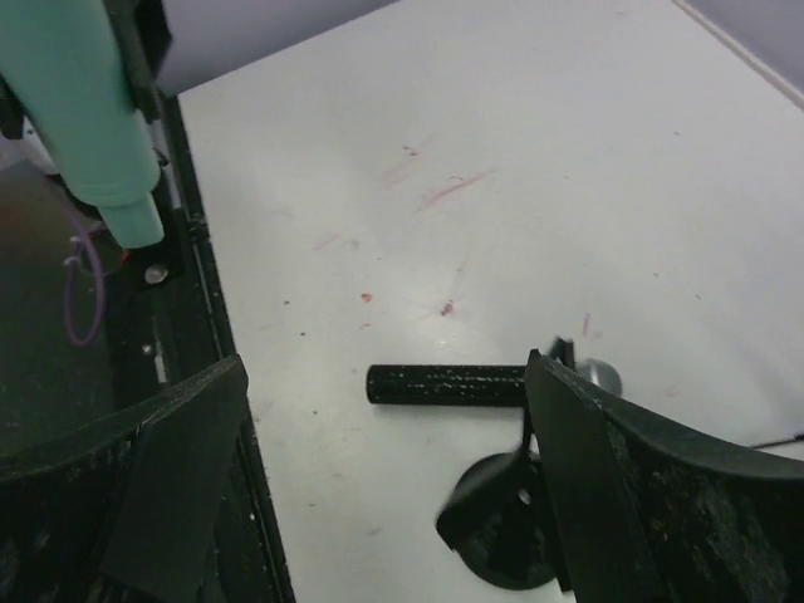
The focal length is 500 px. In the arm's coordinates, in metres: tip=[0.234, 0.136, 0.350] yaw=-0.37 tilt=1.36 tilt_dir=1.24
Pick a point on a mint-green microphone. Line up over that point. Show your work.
Mint-green microphone: pixel (59, 53)
Going straight down, the gripper lands at: (463, 497)
Gap right in the picture ≈ -0.081 m
Gap up in the picture ≈ 0.075 m
Picture right, in the arm's axes = (cos(yaw), sin(yaw)) = (cos(-0.37), sin(-0.37)) = (0.932, -0.362)
Picture up, in the arm's axes = (-sin(yaw), cos(yaw)) = (0.362, 0.932)
Move = gap right × picture right + gap up × picture up = -0.081 × (0.932, -0.362) + 0.075 × (0.362, 0.932) = (-0.048, 0.099) m
Target = tip + move = (0.234, 0.136) + (-0.048, 0.099) = (0.186, 0.235) m
Length of the move = √((-0.048)² + 0.099²) = 0.110 m
Lined up before the move (within 0.02 m)? 0.110 ≥ 0.02, so no
